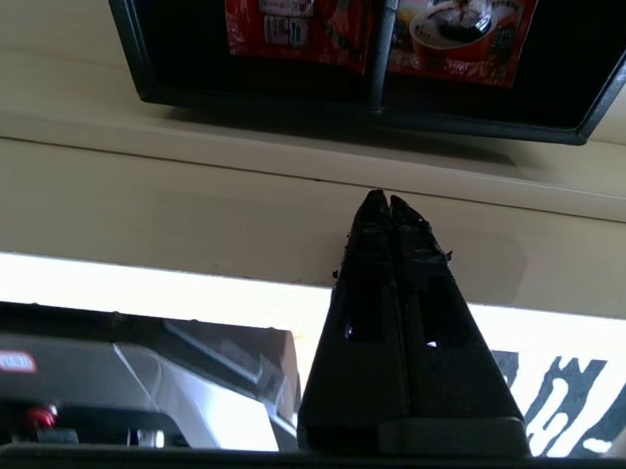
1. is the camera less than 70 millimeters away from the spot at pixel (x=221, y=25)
no
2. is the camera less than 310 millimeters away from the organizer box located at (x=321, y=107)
yes
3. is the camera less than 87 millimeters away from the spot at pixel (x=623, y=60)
no
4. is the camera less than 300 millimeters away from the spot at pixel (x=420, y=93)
yes
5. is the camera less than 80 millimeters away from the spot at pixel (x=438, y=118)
no
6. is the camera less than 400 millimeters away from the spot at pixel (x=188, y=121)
yes
